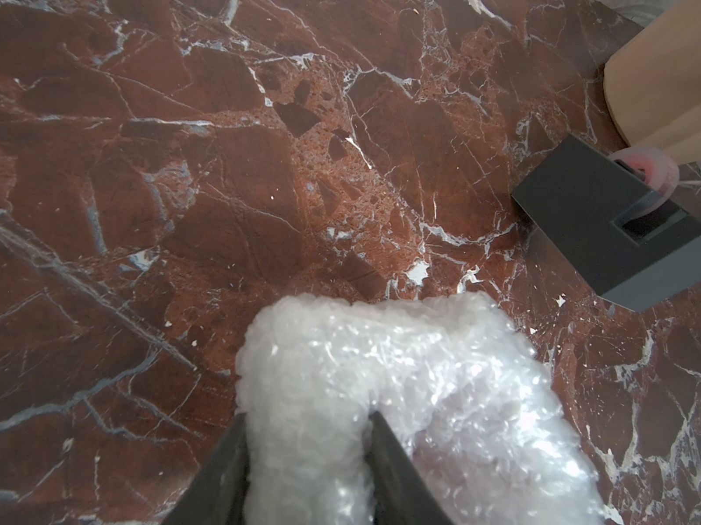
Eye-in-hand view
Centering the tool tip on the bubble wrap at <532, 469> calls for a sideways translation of 7.0 cm to the right.
